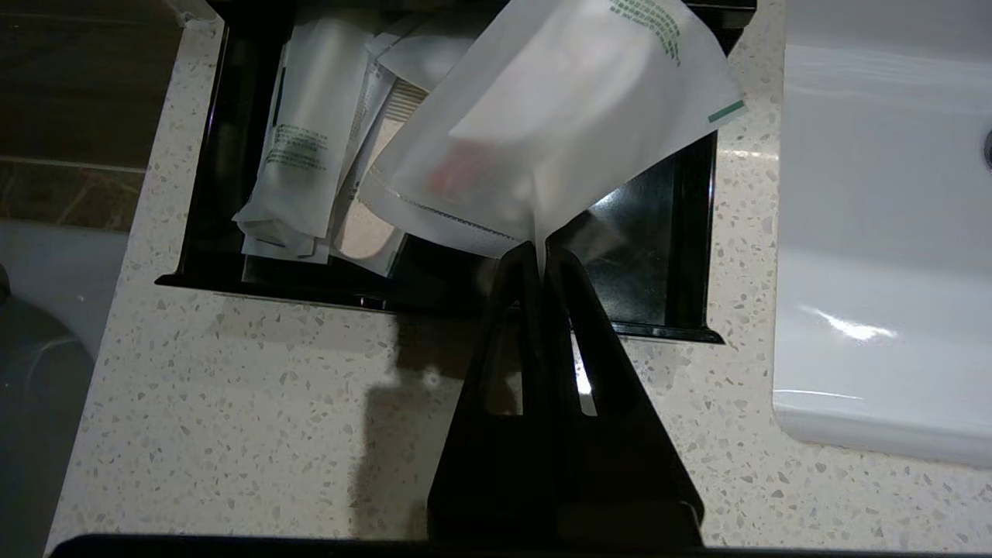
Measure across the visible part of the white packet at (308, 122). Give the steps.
Physical size ≈ 2.9 cm
Endpoints: (277, 113), (350, 135)
Size in the image = √((350 - 277)² + (135 - 113)²) = 76 px
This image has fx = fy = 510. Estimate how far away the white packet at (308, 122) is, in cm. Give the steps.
Depth = focal length × physical size / size in the image = 510 × 2.9 / 76 = 19.5 cm
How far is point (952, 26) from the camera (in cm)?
34.9
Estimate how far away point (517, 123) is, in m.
0.124
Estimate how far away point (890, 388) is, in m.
0.334
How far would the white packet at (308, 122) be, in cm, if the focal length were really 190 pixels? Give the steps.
Depth = focal length × physical size / size in the image = 190 × 2.9 / 76 = 7.2 cm
